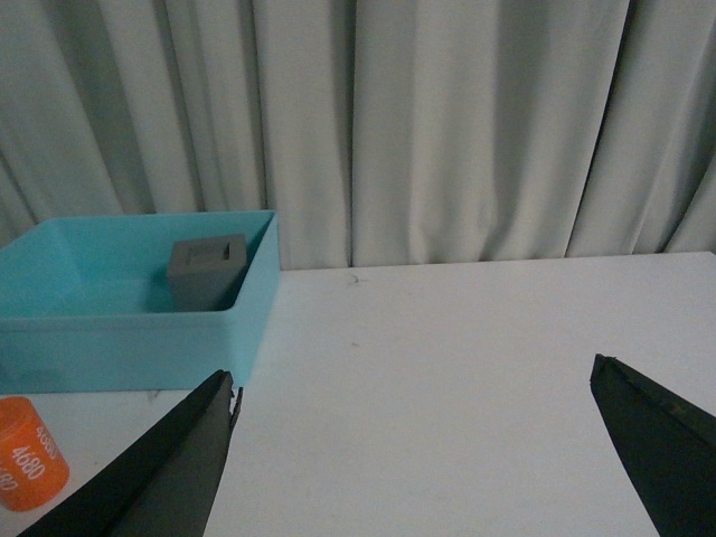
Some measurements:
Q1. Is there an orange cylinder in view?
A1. Yes.

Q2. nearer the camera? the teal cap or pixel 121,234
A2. I'd need a view that shows the teal cap, and this one doesn't.

